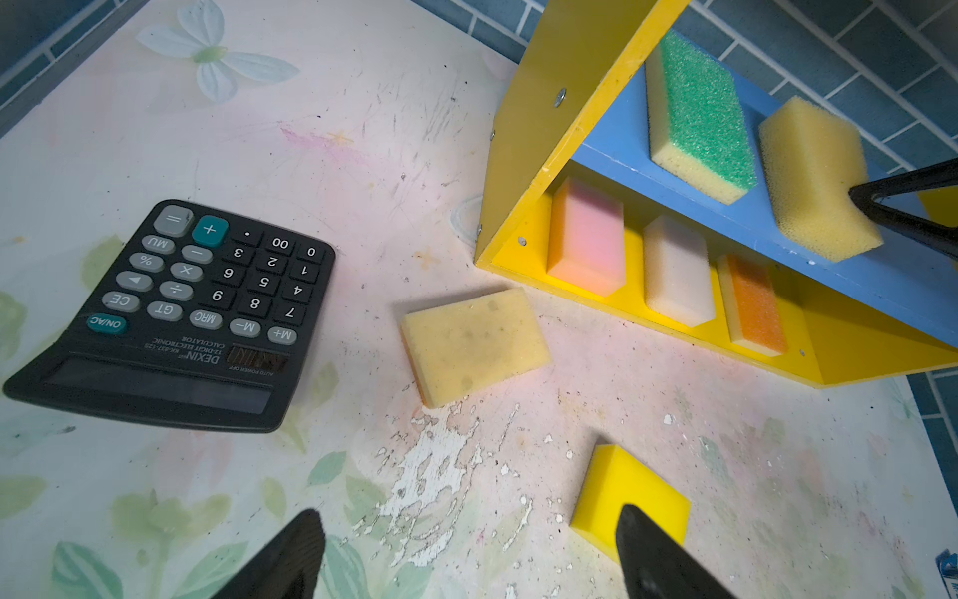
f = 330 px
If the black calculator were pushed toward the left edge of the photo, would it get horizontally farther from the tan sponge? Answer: yes
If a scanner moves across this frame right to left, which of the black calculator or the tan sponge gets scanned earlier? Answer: the tan sponge
